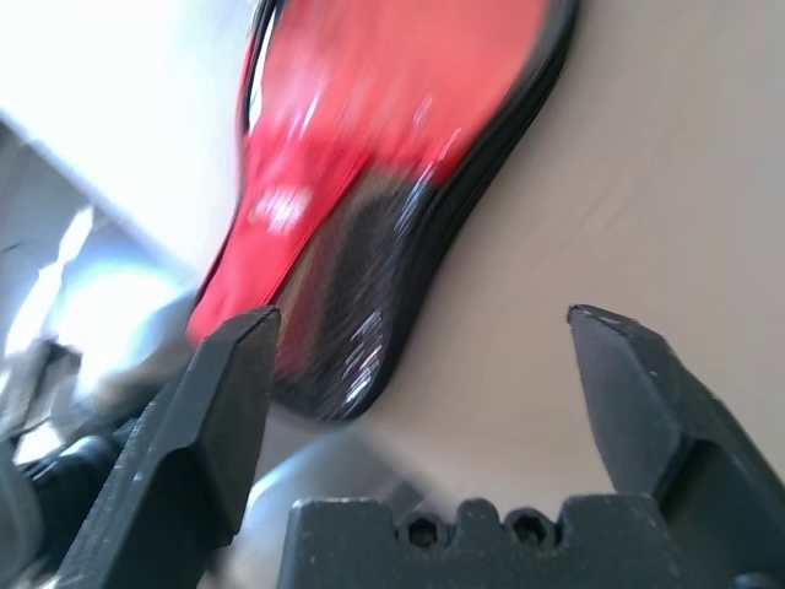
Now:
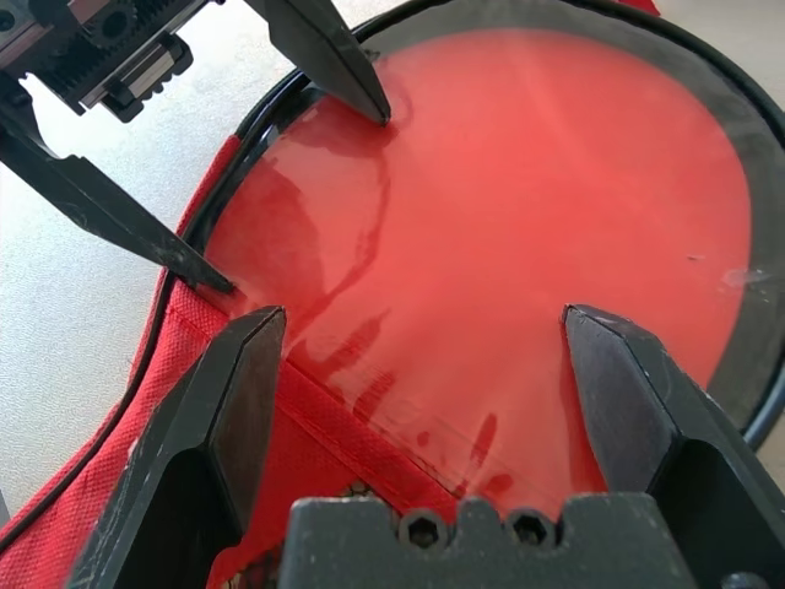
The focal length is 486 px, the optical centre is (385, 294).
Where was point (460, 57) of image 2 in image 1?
out of view
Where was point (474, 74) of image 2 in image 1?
out of view
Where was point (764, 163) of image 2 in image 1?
out of view
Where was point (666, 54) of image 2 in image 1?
out of view
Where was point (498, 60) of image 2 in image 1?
out of view
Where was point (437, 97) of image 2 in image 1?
out of view
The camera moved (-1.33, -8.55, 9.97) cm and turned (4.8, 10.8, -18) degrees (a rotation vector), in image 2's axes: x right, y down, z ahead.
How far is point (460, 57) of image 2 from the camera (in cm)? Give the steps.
Match in image 1: out of view, so can't triangulate
Depth by eye ~ 17.8 cm
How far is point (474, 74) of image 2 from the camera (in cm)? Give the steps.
Match in image 1: out of view, so can't triangulate
Depth by eye ~ 17.4 cm
